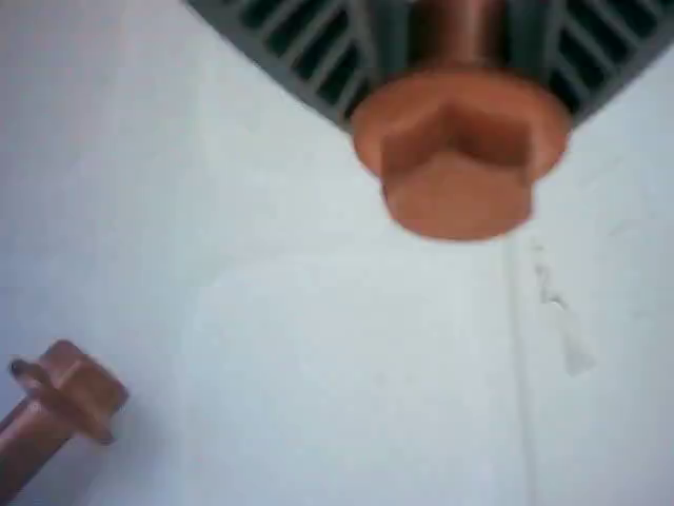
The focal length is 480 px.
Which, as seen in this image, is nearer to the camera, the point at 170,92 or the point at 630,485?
the point at 170,92

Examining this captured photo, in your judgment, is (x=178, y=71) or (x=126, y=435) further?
(x=126, y=435)

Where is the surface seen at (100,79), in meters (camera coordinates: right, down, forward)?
(-0.077, -0.057, 0.165)

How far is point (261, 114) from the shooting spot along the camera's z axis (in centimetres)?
17.1

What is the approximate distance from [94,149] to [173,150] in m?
0.029

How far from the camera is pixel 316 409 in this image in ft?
0.791

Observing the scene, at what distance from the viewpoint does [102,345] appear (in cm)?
22.1

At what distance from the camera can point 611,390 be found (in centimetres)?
23.4

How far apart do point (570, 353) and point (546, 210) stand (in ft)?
0.255

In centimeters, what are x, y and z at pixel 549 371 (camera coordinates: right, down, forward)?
(10.6, 5.9, 22.8)

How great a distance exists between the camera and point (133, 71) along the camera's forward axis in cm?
16.4

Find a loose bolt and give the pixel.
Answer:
(53, 410)

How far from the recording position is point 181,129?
0.173 metres

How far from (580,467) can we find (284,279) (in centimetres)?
19.7

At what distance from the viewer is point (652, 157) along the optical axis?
0.178 metres

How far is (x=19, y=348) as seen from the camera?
222 millimetres

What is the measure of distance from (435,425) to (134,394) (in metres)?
0.152
